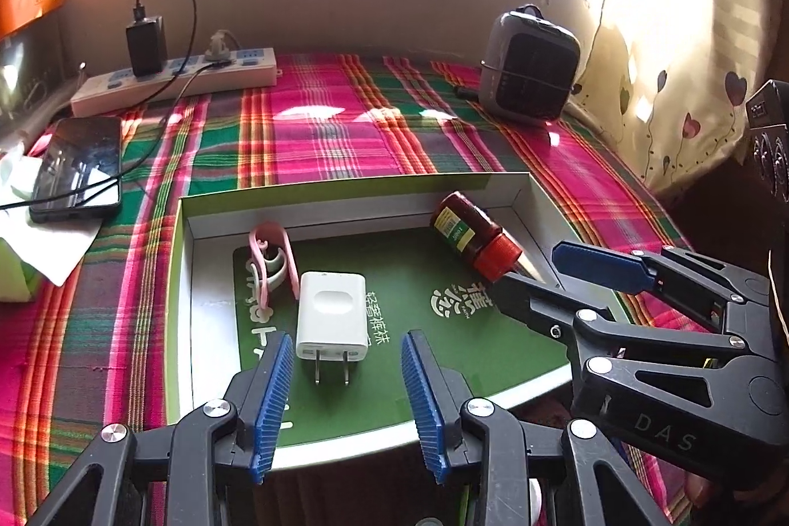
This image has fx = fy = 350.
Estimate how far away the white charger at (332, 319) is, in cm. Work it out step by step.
True size ≈ 4.4 cm
Opposite edges: (331, 361), (335, 272)
Apparent size = sqrt((335 - 331)^2 + (361 - 272)^2) = 89 px
Distance = focal length * true size / apparent size = 350 * 4.4 / 89 = 17.3 cm
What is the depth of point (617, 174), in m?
0.344
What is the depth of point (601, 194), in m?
0.303
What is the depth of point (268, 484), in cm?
12.6
